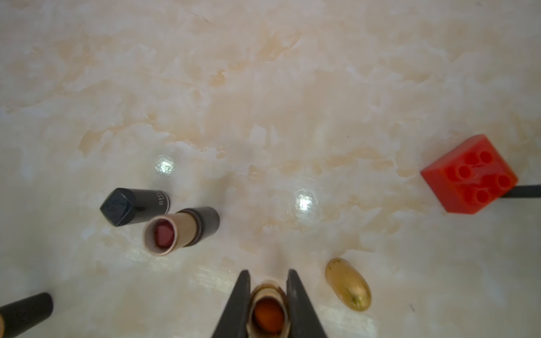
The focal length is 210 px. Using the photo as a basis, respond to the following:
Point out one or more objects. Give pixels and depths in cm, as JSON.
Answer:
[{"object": "open black lipstick", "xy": [182, 230], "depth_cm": 9.9}, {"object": "red toy brick", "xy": [468, 174], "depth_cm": 13.3}, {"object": "gold bullet-shaped case", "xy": [348, 284], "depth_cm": 11.7}]

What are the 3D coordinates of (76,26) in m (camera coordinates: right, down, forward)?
(-0.171, -0.117, 0.180)

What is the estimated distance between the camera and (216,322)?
0.476ft

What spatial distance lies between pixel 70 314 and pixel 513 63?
0.37 meters

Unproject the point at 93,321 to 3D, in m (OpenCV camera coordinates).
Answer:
(-0.124, 0.100, 0.147)

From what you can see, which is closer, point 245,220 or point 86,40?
point 245,220

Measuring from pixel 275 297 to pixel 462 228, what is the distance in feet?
0.49

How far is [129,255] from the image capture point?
0.15m

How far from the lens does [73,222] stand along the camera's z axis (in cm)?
15.7

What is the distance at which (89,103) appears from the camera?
0.557ft

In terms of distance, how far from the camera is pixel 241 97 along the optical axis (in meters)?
0.17

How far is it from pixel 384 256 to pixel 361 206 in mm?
34

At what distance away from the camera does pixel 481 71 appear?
0.16 m

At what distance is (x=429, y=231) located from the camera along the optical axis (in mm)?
149

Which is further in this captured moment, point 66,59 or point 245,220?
point 66,59

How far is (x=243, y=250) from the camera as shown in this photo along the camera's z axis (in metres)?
0.15
